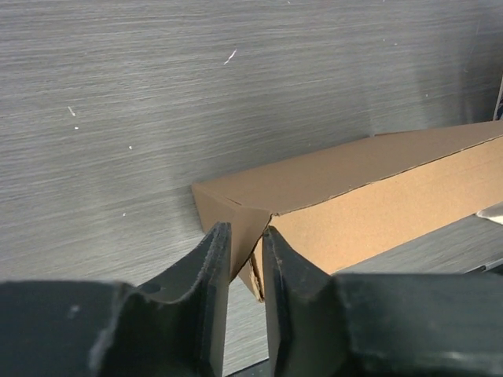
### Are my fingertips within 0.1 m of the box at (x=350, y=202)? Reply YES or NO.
YES

